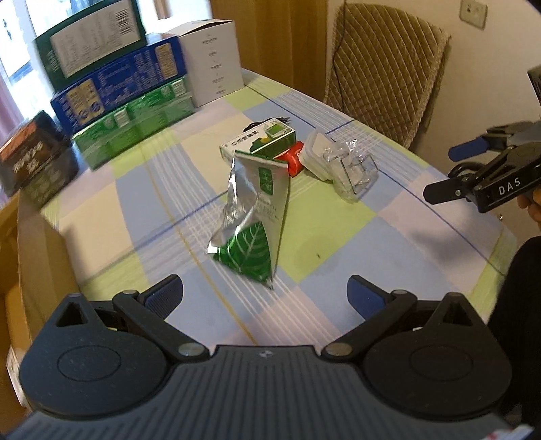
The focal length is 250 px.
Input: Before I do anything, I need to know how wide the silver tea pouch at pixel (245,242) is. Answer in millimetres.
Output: about 78 mm
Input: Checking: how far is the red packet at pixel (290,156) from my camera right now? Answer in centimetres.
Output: about 37.7 cm
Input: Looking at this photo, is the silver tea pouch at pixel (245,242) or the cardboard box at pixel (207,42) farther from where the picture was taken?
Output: the cardboard box
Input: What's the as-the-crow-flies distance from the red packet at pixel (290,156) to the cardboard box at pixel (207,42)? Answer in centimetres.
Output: about 32.2 cm
